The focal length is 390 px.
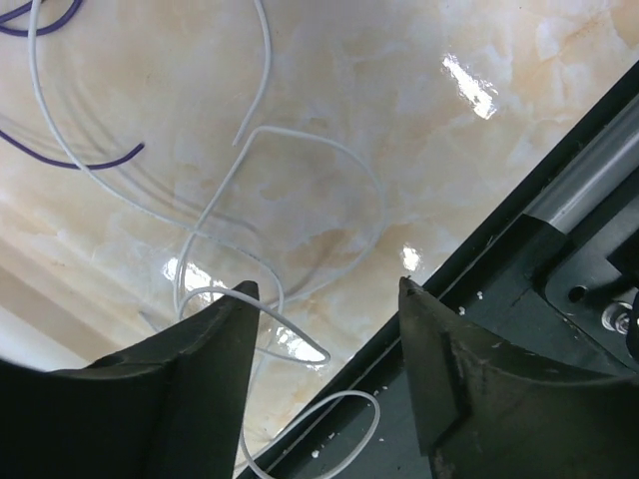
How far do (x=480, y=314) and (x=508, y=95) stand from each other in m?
0.088

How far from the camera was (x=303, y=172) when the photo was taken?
148 millimetres

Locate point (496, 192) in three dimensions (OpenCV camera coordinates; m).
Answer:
(0.067, -0.019, 0.151)

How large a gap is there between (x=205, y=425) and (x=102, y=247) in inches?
3.98

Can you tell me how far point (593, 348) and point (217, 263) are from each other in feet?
0.551

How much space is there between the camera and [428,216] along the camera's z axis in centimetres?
15.4

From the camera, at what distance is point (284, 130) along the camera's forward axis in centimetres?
14.2

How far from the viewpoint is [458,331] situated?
0.093 metres

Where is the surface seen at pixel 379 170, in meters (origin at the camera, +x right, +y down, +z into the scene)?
(0.021, -0.026, 0.148)

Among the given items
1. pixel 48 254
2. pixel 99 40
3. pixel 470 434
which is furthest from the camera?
pixel 48 254

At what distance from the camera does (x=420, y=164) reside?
0.482ft

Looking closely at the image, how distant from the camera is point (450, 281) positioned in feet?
0.547

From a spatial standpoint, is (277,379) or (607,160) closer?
(607,160)

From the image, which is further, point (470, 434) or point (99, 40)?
point (99, 40)

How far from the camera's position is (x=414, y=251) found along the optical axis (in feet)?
0.522

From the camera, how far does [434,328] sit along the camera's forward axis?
0.097 metres

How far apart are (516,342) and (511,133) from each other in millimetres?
90

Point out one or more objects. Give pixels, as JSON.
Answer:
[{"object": "purple strand", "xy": [70, 166]}, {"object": "white strand", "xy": [301, 133]}]
